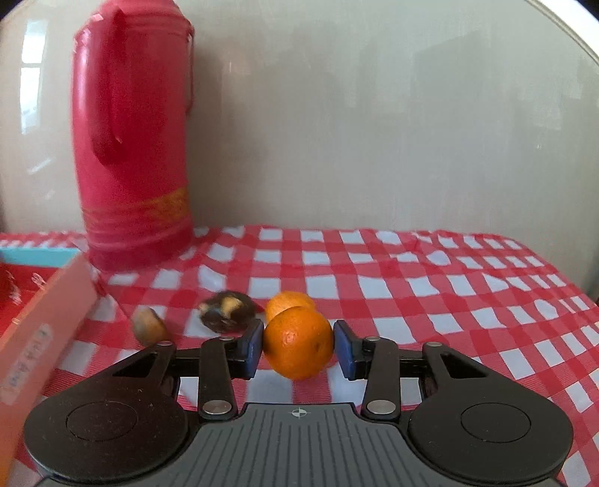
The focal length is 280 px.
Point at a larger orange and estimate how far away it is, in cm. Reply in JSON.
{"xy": [298, 337], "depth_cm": 12.5}
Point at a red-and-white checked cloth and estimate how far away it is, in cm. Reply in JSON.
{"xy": [481, 295], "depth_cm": 26.8}
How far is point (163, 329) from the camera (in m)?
0.184
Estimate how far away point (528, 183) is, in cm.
39.8
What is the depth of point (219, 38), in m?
0.284
